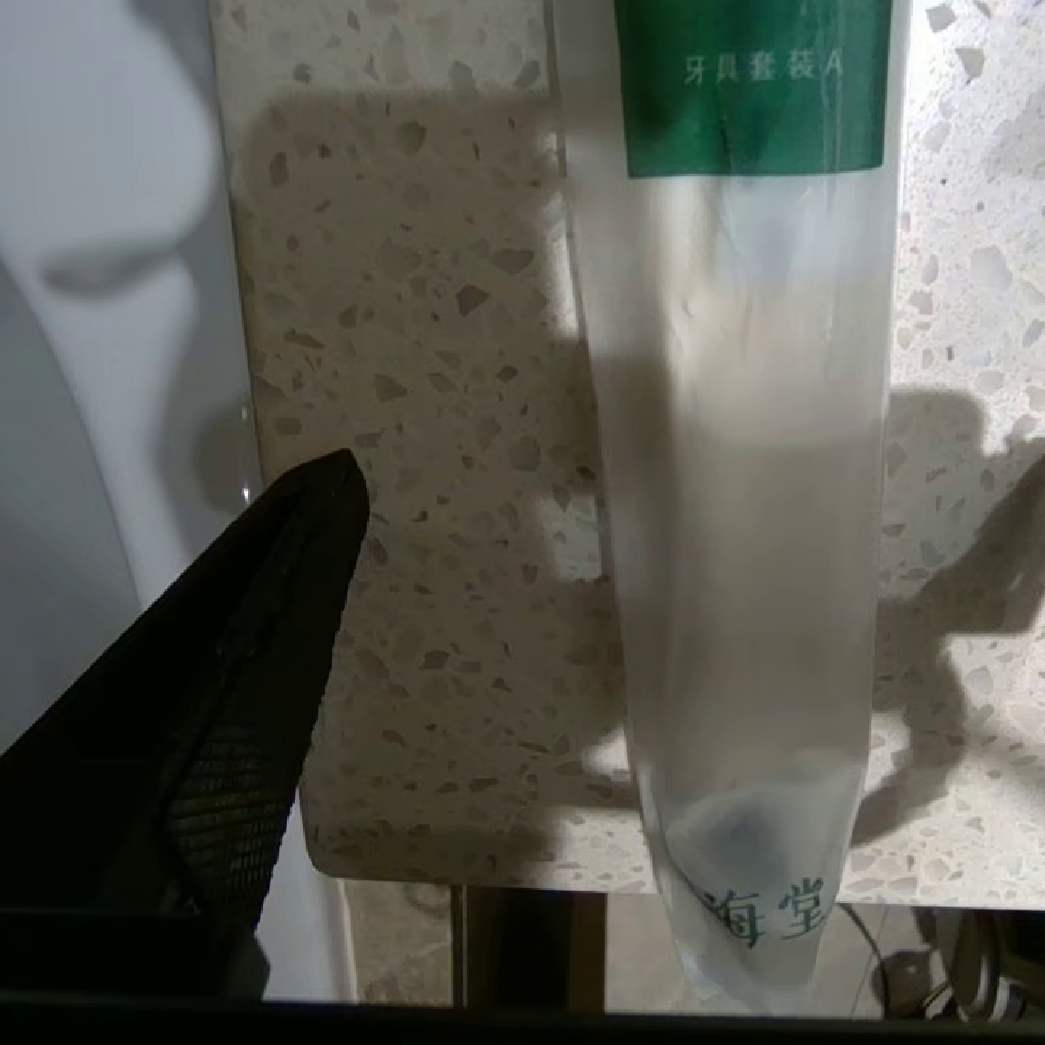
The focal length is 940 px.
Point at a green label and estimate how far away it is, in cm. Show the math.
Location: (753, 74)
Edge pixels: (621, 88), (886, 88)
Size in pixels = 886 - 621 = 265 px
Actual size ≈ 2.7 cm
Distance = focal length · actual size / size in pixels = 940 · 2.7 / 265 = 9.6 cm
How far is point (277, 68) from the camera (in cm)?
10.2
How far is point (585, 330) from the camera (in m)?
0.12
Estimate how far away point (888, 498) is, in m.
0.13
